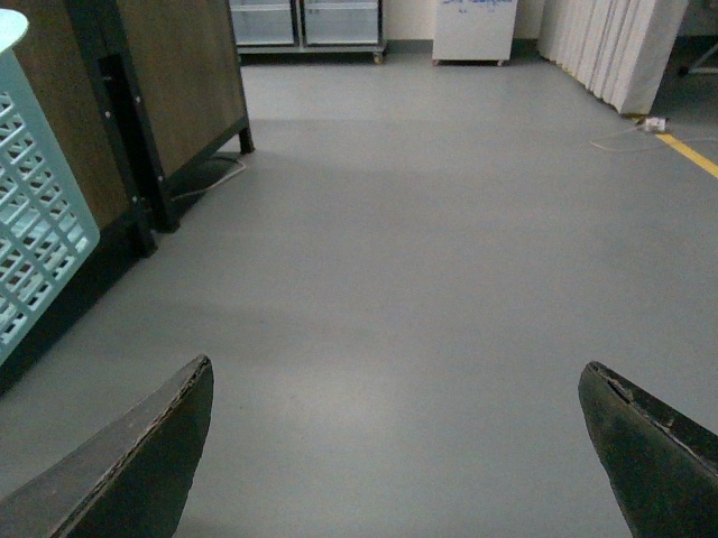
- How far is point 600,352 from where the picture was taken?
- 812 mm.
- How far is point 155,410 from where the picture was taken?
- 78 mm.
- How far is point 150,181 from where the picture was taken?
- 1073 mm.
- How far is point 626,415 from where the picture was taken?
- 83 mm.
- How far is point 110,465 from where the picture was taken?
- 66 mm.
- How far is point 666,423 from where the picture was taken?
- 76 mm.
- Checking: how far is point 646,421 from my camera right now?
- 78 mm.
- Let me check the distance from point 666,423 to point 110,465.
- 91 mm.
